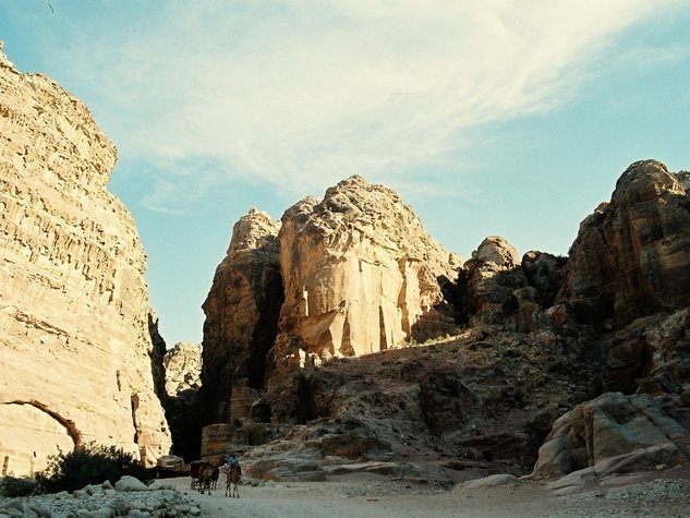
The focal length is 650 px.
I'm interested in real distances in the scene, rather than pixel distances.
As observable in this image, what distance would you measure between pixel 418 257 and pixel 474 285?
208 inches

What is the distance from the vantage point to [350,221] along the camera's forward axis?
50.1 meters

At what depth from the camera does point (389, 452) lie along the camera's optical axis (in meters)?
31.2

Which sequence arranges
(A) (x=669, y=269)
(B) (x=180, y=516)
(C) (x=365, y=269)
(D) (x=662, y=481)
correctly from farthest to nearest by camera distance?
(C) (x=365, y=269) > (A) (x=669, y=269) > (D) (x=662, y=481) > (B) (x=180, y=516)

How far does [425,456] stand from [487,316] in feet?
67.4

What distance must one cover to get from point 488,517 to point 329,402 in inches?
857

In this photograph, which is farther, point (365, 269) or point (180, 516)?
point (365, 269)

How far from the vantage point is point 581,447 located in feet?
78.8

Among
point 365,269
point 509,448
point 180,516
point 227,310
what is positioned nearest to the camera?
point 180,516

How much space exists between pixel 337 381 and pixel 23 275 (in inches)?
799

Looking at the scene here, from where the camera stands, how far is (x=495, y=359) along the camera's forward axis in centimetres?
4238

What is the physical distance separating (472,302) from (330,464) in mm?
28234

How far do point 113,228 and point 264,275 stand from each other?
14.6m

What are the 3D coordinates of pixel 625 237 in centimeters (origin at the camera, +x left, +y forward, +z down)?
(-1910, 4435, -148)

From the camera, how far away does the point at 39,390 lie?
1468 inches

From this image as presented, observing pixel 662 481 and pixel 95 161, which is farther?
pixel 95 161

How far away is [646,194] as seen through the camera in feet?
144

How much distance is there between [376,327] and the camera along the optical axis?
4801cm

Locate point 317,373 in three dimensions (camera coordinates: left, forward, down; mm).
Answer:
(1725, 41119, 7250)

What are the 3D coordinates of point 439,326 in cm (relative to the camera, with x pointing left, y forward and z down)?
(-760, 5206, 542)

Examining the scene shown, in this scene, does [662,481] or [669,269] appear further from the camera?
[669,269]

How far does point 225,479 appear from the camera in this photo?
94.4ft

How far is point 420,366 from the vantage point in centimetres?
4202
